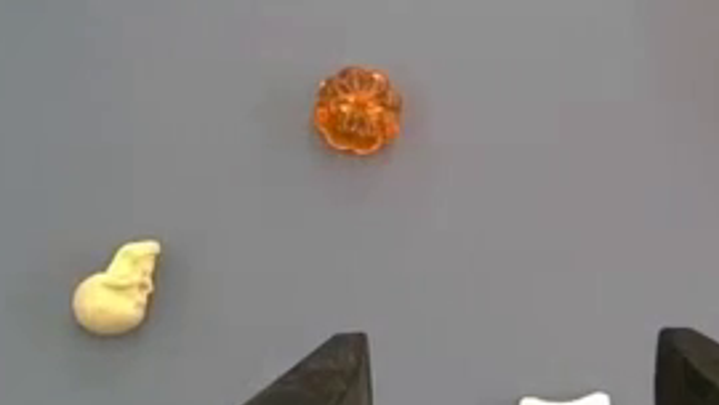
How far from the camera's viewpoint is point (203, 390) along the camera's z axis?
0.209m

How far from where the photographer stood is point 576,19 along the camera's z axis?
25.6 cm

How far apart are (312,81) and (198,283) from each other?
0.063m

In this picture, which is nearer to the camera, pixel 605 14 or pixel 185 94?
pixel 185 94

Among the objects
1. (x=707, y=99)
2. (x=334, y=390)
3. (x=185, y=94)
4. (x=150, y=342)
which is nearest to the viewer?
(x=334, y=390)

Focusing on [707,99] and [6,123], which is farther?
[707,99]

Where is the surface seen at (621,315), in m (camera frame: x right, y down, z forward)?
(0.072, 0.031, 0.230)

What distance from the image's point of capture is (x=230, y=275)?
0.218 meters

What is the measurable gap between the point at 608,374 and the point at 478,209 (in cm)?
5.6

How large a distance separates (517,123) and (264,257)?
0.264ft

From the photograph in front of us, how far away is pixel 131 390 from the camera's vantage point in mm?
207

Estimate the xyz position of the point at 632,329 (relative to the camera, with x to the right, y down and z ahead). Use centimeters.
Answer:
(7.5, 3.4, 23.0)

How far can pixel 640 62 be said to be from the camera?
10.05 inches

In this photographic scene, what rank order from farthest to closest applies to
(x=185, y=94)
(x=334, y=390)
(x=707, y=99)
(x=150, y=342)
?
(x=707, y=99), (x=185, y=94), (x=150, y=342), (x=334, y=390)

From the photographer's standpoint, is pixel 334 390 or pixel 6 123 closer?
pixel 334 390

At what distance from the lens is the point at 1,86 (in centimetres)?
22.4

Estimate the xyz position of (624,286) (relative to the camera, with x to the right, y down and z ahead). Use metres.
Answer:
(0.073, 0.023, 0.233)

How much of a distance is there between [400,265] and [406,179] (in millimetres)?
24

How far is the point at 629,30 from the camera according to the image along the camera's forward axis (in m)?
0.258

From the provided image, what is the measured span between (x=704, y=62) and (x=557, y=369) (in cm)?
10.8

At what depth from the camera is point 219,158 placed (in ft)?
0.745

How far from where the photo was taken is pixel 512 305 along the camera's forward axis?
0.227 m
